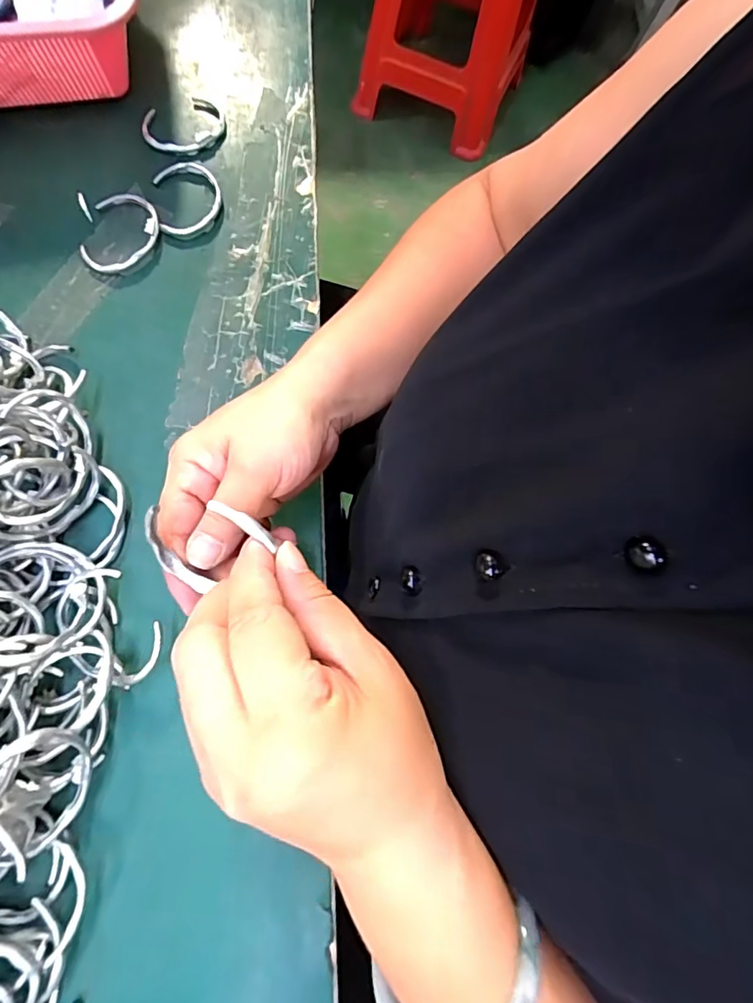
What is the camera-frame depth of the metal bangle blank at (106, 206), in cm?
39.1
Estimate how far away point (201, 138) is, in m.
0.422
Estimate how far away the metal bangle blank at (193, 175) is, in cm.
40.5
